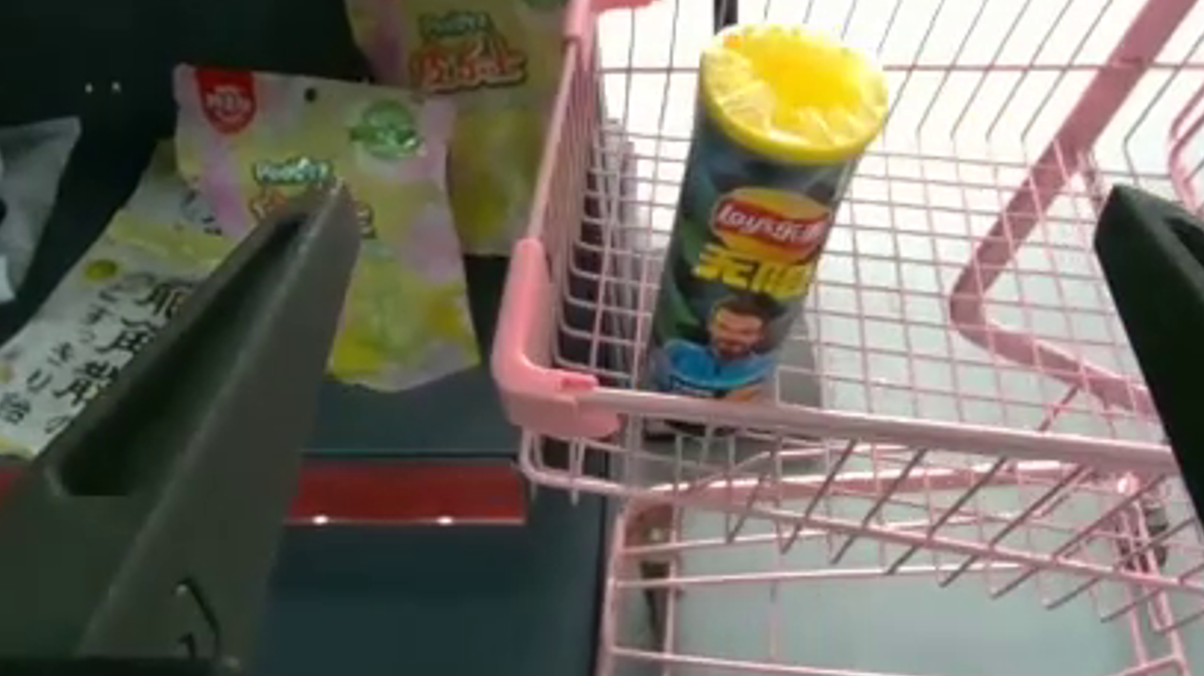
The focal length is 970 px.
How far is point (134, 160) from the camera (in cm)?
76.9
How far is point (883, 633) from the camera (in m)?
1.022
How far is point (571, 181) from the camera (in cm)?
50.3
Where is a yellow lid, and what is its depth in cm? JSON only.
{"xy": [792, 87], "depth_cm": 34.4}
